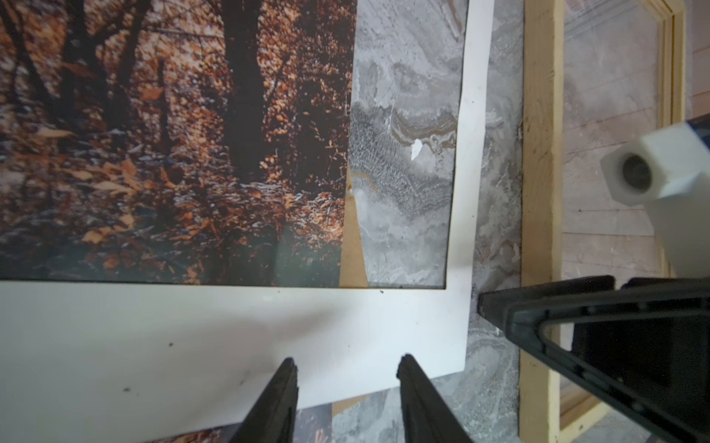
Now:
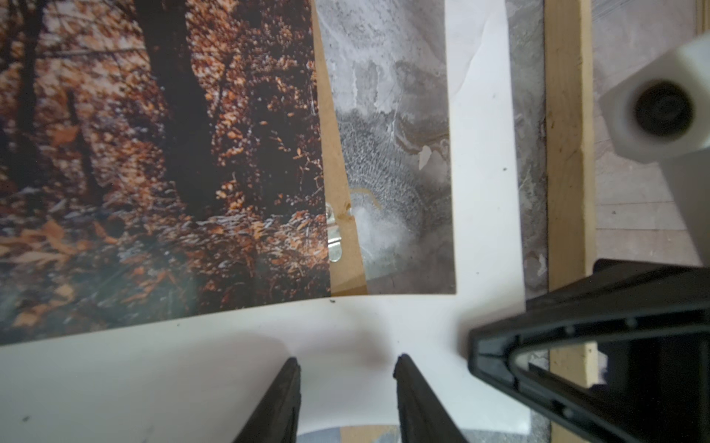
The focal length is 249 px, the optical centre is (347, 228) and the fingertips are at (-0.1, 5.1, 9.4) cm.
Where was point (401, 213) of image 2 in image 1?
[394, 197]
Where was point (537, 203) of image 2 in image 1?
[513, 197]
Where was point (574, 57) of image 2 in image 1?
[548, 70]
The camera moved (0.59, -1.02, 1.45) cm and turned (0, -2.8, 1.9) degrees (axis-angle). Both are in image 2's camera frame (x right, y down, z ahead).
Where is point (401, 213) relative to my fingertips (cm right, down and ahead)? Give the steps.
Match in image 1: (394, 197)
Lens distortion: small
Without the rotation = (394, 197) rotated by (0, 2.8, -1.9) degrees = (406, 195)
Shift in y = 195 − 213 = -18 px
Pixels from centre = 195 − 228 = -33 px
Depth = (focal length × move down − pixels from centre × move ahead) ÷ shift = (249 × (-1.02) − (-33) × 1.45) ÷ (-18) = (-253.98 − (-47.85)) ÷ (-18) = -206.13 ÷ (-18) = 11.5 cm
Right of the camera = (x − centre x) × depth ÷ focal length = (401 − 347) × 11.5 ÷ 249 = 2.5 cm
Down from the camera = (y − centre y) × depth ÷ focal length = (213 − 228) × 11.5 ÷ 249 = -0.7 cm
From the fingertips = (right, down, depth) − fingertips = (2.5, -0.7, 11.5) − (-0.1, 5.1, 9.4) = (2.6, -5.8, 2.1) cm
Would the fingertips close on that exact spot? no
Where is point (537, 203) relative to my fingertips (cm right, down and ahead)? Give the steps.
Match in image 1: (513, 197)
Lens distortion: small, but non-square pixels can throw off triangulation
Estimated depth ≈ 16.7 cm
Right of the camera = (x − centre x) × depth ÷ focal length = (537 − 347) × 16.7 ÷ 249 = 12.7 cm
Down from the camera = (y − centre y) × depth ÷ focal length = (203 − 228) × 16.7 ÷ 249 = -1.7 cm
From the fingertips = (right, down, depth) − fingertips = (12.7, -1.7, 16.7) − (-0.1, 5.1, 9.4) = (12.8, -6.8, 7.3) cm
Would the fingertips close on that exact spot? no
